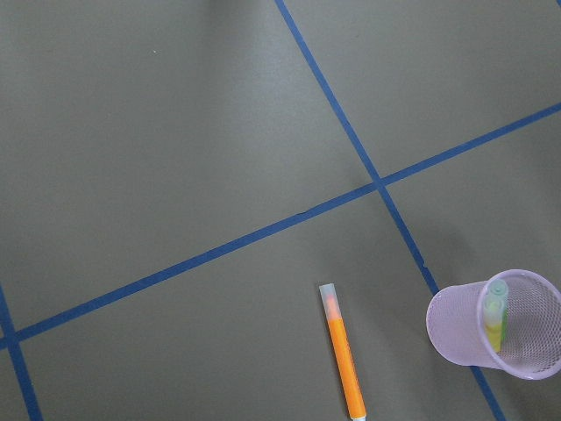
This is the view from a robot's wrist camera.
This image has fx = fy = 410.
Q: What distance is there between the orange pen at [341, 351] and the holder at [464, 338] in mm? Answer in JSON.
A: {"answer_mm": 113}
Q: Estimate how far the point at [427, 231] lies from the point at [479, 129] in the physical scene. Give it in mm. Answer in JSON.
A: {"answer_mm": 156}
Q: How far is the holder at [464, 338] from me, looking through this camera in mm? Answer in JSON.
A: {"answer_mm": 368}
